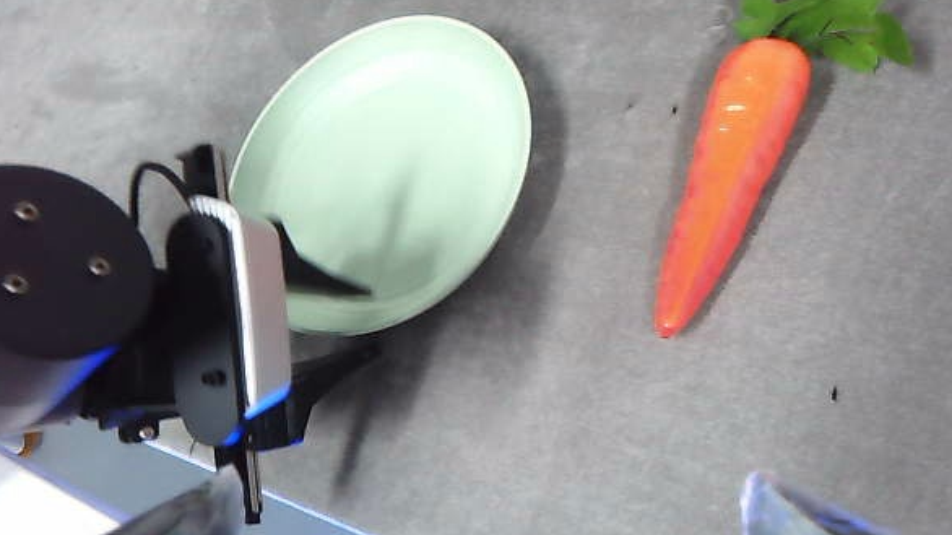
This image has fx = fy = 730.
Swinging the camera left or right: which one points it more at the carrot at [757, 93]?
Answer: right
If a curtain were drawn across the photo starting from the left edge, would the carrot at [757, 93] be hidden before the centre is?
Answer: no
